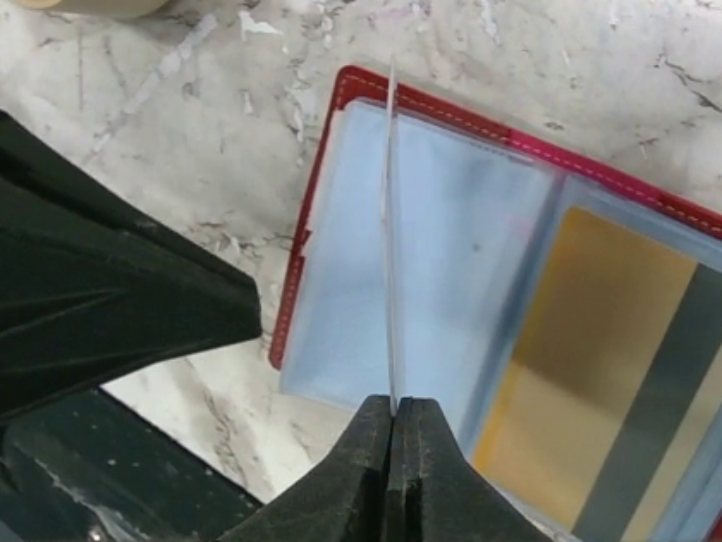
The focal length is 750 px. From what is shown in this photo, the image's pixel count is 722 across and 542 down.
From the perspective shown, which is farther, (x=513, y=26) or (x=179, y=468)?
(x=179, y=468)

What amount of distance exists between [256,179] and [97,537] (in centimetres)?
21.4

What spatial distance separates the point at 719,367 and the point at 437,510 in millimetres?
111

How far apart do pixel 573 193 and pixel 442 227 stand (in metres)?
0.038

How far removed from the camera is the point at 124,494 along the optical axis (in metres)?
0.360

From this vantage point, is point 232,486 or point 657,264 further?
point 232,486

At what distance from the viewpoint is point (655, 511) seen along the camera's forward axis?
18.2cm

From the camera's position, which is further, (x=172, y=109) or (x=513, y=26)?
(x=172, y=109)

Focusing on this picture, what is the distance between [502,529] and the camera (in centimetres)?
7.9

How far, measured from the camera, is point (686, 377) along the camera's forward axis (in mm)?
172

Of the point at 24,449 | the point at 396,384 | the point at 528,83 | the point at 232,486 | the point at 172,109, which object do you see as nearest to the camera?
the point at 528,83

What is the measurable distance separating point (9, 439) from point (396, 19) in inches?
12.59

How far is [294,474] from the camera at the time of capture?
0.934 feet

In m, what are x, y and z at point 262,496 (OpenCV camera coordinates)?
(-0.039, 0.090, 0.298)

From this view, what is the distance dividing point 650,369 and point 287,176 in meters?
0.137

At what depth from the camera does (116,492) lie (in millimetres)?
365

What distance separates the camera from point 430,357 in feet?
0.715

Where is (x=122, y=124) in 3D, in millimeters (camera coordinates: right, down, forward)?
(-93, -57, 308)

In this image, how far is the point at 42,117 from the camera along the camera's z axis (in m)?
0.342

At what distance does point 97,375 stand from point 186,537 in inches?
6.84

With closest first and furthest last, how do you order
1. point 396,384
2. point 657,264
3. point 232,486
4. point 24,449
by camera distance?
point 657,264 < point 396,384 < point 232,486 < point 24,449

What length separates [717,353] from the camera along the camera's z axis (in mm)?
166

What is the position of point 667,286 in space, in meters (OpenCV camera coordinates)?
(0.073, 0.004, 0.171)
